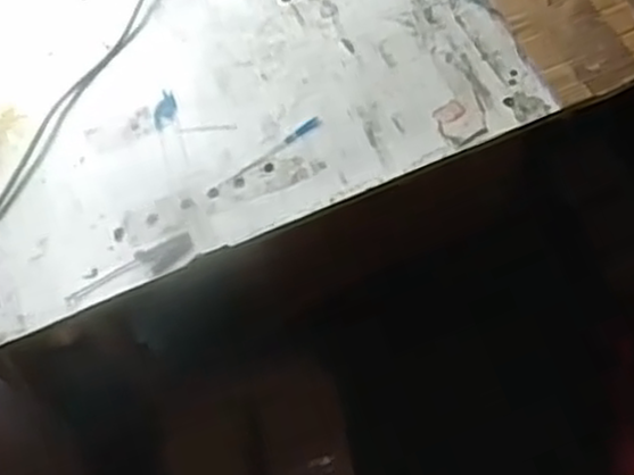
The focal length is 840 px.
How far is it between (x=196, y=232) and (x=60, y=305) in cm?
15.5

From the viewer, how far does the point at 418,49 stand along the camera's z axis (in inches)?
40.43

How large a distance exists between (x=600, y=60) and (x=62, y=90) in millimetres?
667

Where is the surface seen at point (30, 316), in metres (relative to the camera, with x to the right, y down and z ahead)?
(-0.292, 0.078, 0.901)

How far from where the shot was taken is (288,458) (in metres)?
1.233

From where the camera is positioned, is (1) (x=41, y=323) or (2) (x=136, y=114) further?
(2) (x=136, y=114)

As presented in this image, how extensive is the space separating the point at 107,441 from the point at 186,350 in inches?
5.92

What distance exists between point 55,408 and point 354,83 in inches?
21.08

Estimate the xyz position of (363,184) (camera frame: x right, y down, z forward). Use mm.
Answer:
(53, -61, 944)

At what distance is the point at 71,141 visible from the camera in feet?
3.315

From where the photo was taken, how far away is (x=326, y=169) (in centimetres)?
95.1

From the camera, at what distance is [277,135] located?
3.208 ft

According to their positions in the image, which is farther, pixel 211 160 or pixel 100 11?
pixel 100 11

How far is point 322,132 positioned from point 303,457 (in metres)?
0.505

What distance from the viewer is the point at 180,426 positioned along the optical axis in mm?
1182

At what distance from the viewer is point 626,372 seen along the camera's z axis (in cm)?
127.3

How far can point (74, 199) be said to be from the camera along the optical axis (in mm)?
975

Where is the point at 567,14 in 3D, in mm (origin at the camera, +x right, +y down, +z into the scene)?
(323, -288, 1040)

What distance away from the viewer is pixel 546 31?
103.0 centimetres

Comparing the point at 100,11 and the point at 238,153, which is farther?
the point at 100,11

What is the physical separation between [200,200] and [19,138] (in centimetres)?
25.6
